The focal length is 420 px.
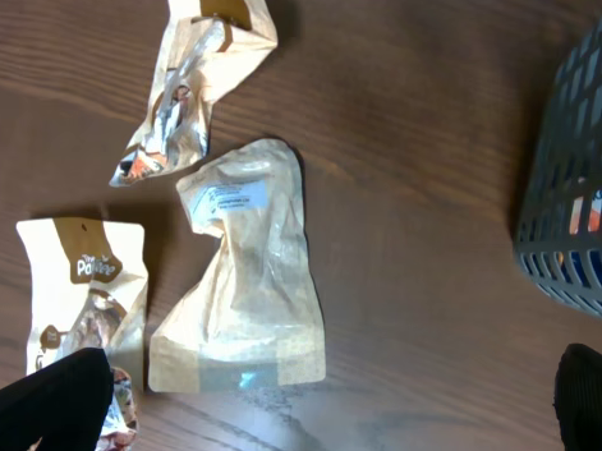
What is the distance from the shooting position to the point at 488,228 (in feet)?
1.256

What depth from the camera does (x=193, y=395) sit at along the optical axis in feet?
1.273

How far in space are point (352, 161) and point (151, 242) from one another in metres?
0.210

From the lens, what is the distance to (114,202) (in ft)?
1.356

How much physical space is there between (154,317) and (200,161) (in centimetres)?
15.7

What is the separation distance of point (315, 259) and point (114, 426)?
220mm

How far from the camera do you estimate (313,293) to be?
38.4 cm

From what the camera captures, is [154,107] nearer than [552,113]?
No

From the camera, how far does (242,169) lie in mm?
367

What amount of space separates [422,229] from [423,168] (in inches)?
2.31

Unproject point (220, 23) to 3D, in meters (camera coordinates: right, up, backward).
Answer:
(-0.067, 0.169, -0.347)

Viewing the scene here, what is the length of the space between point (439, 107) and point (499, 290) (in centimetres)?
18.1

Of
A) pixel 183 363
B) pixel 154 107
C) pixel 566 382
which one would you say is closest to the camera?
pixel 566 382

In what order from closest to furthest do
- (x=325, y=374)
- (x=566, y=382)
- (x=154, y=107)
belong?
(x=566, y=382), (x=325, y=374), (x=154, y=107)

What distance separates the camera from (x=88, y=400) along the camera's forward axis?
3.55 inches

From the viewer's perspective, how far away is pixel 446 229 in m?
0.386

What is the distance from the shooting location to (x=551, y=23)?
0.398m

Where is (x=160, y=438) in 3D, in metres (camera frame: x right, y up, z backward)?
(-0.131, -0.199, -0.387)

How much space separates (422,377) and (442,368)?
2.0 centimetres

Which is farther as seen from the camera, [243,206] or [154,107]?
[154,107]

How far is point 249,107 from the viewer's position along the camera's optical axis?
0.412 meters

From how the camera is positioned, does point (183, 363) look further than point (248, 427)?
No

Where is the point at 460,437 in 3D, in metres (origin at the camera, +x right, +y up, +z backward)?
(0.143, -0.190, -0.366)
